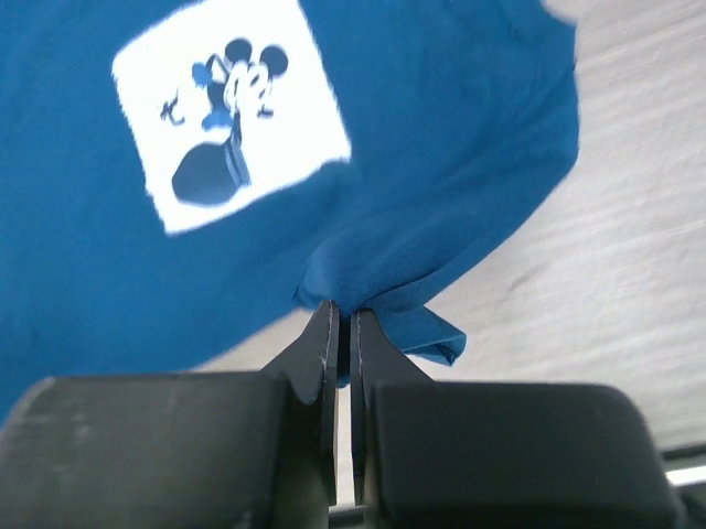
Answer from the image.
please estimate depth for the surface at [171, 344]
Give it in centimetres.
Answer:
Looks like 39.4 cm.
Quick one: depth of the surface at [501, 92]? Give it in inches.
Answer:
12.6 in.
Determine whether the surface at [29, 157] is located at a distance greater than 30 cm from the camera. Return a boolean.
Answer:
True
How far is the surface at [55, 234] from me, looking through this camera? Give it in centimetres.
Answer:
Maybe 41.6 cm.
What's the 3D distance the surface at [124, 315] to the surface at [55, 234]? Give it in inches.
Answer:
roughly 4.2 in
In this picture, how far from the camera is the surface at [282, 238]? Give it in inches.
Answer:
Somewhere near 14.4 in.
